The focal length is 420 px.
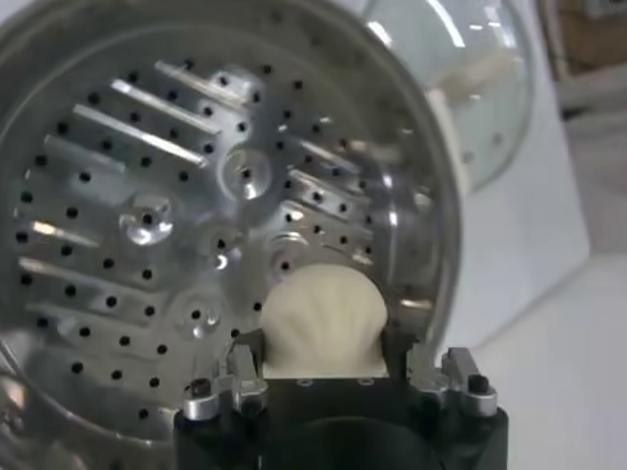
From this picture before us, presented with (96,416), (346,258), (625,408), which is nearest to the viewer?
(96,416)

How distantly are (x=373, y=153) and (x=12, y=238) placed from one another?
242 millimetres

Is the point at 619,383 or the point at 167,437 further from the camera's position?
the point at 619,383

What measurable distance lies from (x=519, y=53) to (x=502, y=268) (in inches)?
11.56

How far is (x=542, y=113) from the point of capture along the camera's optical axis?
0.611 m

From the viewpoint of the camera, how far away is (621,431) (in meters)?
0.419

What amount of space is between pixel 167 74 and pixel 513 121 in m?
0.485

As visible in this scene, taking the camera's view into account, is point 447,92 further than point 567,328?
No

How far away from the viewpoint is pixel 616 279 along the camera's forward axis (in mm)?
642

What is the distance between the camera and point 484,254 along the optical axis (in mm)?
585

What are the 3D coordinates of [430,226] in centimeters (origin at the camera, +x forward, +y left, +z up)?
(30.0, -8.3, 0.6)

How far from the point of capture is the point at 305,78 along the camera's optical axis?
0.301m

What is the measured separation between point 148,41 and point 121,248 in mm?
127

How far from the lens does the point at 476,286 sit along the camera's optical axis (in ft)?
1.910

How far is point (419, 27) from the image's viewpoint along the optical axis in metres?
0.519

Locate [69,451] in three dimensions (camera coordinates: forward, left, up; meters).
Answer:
(0.239, 0.141, -0.125)

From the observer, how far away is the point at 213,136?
279 mm
